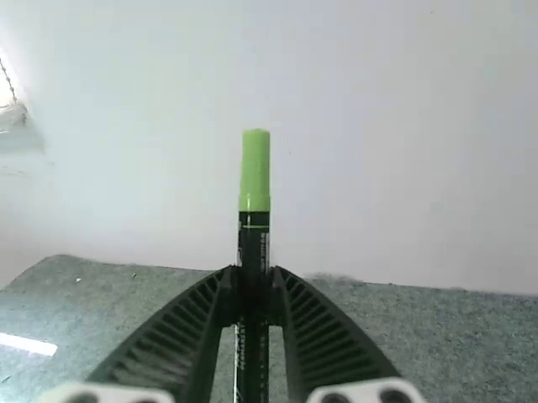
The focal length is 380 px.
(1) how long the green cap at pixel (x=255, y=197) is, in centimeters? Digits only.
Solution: 2.9
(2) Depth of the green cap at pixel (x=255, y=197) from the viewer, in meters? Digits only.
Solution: 0.128
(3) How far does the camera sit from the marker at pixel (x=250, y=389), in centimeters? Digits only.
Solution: 12.6
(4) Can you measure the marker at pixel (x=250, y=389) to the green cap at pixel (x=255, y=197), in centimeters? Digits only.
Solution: 6.4
